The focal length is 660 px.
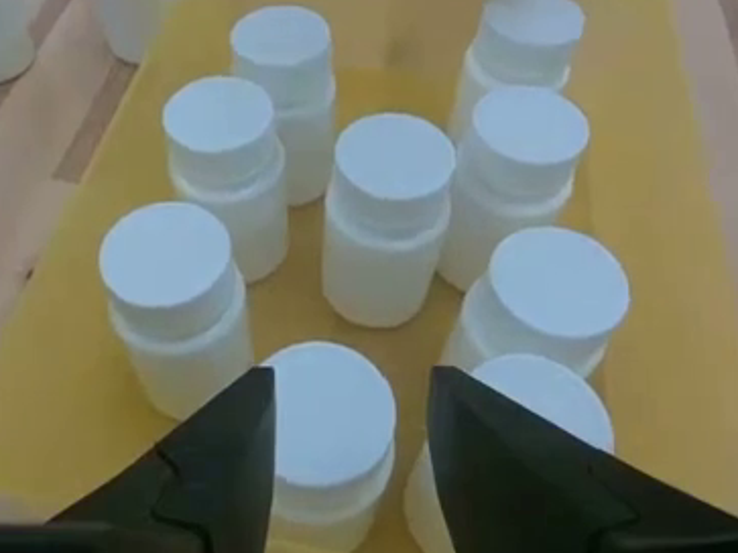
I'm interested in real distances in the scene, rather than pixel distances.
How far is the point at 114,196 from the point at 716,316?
174 millimetres

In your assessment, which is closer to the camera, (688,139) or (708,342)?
(708,342)

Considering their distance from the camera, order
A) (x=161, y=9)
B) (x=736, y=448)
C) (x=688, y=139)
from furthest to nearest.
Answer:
(x=161, y=9) > (x=688, y=139) > (x=736, y=448)

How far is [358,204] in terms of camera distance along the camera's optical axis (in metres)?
0.195

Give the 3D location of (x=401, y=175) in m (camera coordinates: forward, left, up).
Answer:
(0.194, -0.009, 0.029)

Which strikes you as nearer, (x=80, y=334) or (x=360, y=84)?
(x=80, y=334)

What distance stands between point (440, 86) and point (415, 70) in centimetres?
1.5

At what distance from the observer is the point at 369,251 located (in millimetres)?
205

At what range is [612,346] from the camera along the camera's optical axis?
24.8 centimetres

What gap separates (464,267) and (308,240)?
6.3 cm

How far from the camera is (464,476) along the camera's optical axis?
0.090 metres

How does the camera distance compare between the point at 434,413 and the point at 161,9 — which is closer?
the point at 434,413

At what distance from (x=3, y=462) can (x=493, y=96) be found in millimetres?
177

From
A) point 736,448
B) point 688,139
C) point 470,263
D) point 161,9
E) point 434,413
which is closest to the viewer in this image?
point 434,413

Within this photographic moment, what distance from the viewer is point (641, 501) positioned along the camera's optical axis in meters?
0.066

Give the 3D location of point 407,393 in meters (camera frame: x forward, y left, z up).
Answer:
(0.231, -0.013, -0.040)

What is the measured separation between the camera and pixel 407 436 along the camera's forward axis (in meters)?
0.223

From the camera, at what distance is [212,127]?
200 millimetres

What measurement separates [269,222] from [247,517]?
16.1 cm

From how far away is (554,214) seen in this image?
8.65 inches

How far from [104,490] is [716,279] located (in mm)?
174

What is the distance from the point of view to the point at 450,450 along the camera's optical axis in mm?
95

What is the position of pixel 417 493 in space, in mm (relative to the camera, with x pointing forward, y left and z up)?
(188, -13, -61)
